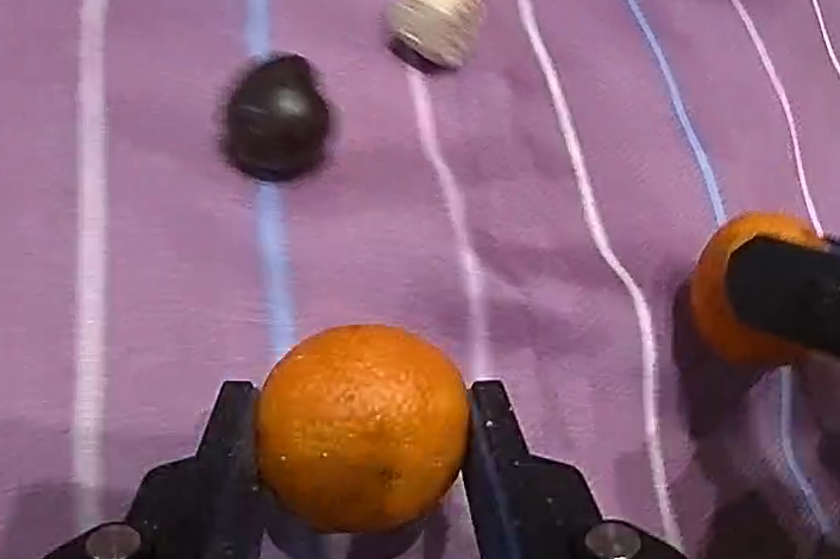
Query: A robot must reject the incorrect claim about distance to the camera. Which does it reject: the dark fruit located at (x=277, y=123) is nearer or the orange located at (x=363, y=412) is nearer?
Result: The dark fruit is nearer.
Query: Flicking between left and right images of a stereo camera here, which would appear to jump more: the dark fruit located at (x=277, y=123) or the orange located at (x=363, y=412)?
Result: The orange.
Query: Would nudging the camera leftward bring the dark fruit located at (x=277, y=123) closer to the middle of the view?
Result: Yes.
